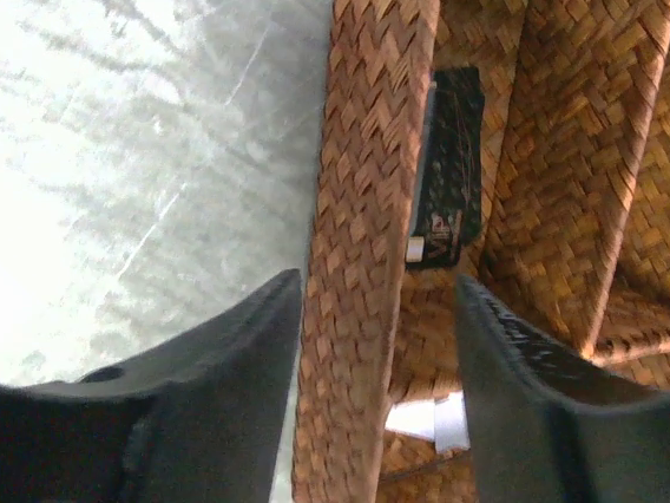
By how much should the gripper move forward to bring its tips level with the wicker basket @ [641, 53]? About 81 mm, forward only.
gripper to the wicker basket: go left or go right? right
